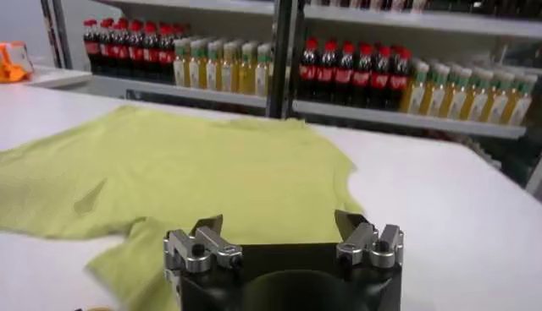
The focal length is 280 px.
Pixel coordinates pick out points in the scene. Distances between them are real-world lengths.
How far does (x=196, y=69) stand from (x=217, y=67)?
74mm

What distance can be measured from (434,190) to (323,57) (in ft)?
2.001

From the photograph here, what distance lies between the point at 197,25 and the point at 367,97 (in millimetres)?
732

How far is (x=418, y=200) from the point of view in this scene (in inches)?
17.61

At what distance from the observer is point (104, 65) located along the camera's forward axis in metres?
1.061

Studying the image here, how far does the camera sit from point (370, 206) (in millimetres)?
431

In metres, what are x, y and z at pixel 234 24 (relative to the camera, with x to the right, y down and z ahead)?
(-0.159, -0.526, 1.102)

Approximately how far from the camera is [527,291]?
12.25 inches

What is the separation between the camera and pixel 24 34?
1795mm

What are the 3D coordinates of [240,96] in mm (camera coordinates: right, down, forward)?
(-120, -216, 1002)

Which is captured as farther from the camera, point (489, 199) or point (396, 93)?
point (396, 93)

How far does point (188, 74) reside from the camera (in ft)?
3.368

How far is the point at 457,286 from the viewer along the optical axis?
1.013ft

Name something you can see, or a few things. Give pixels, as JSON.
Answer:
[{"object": "shirt", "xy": [195, 170]}]

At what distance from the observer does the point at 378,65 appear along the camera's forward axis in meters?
0.916

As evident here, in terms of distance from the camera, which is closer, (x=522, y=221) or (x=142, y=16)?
(x=522, y=221)

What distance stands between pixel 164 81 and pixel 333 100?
0.647m

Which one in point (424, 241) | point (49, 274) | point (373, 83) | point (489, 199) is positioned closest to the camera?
point (49, 274)
